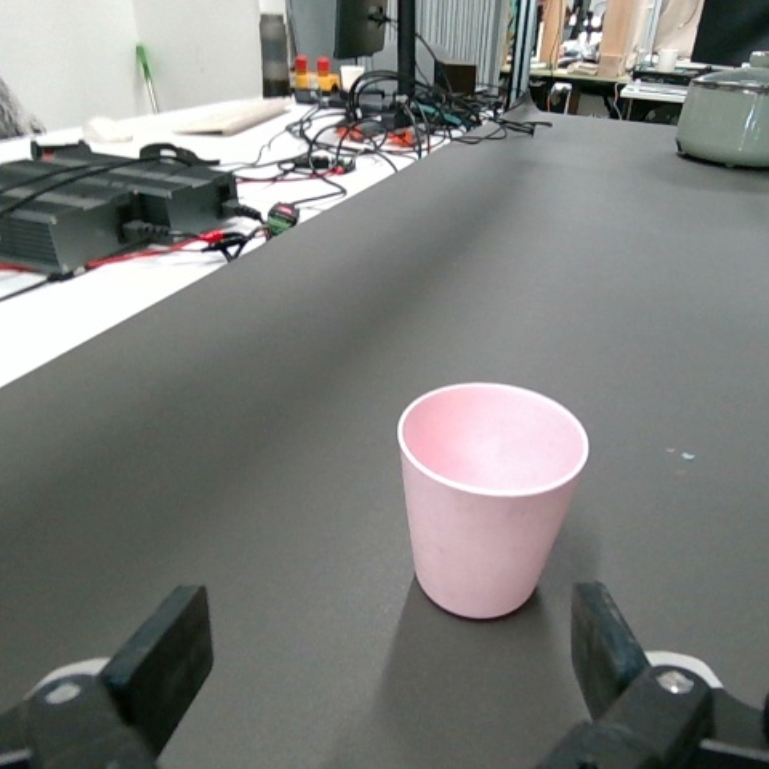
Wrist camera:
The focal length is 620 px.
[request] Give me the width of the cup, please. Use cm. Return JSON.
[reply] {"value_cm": 6.4}
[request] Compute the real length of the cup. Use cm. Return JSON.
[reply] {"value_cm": 10.1}
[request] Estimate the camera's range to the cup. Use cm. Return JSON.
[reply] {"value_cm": 22.0}
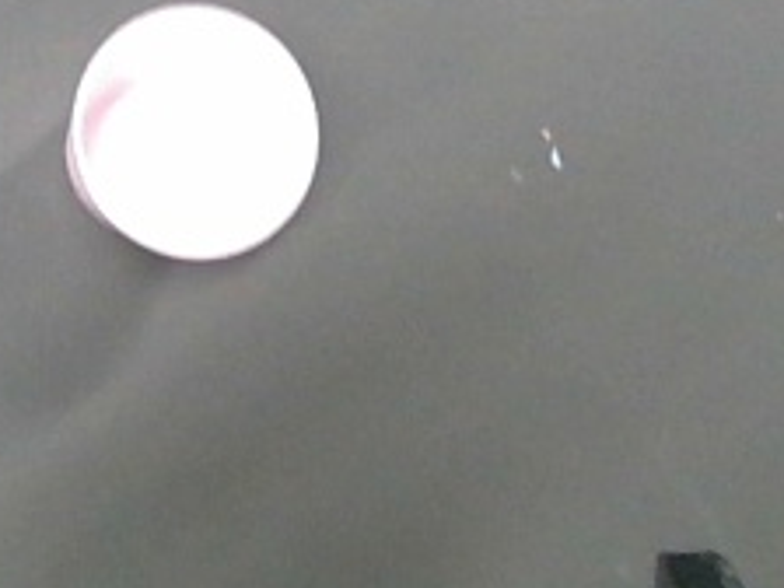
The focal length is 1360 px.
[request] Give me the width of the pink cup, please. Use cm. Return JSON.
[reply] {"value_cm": 7.9}
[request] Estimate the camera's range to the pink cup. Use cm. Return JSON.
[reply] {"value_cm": 42.0}
